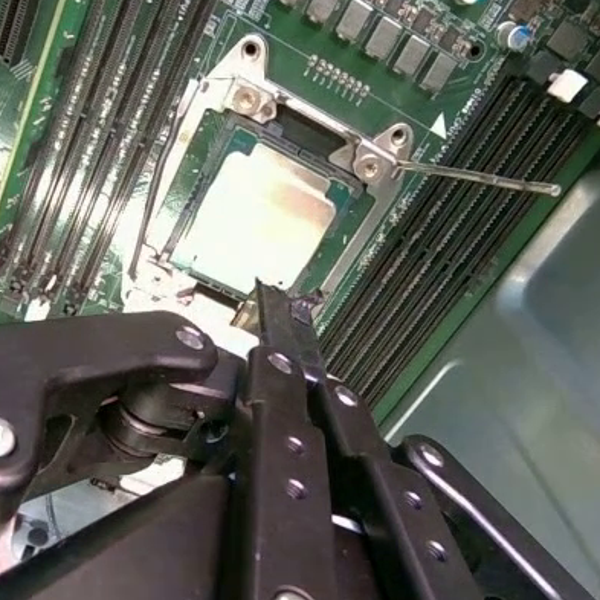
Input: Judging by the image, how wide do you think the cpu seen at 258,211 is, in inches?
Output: ~1.7 inches
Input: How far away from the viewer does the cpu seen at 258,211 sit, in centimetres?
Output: ~20.4 centimetres
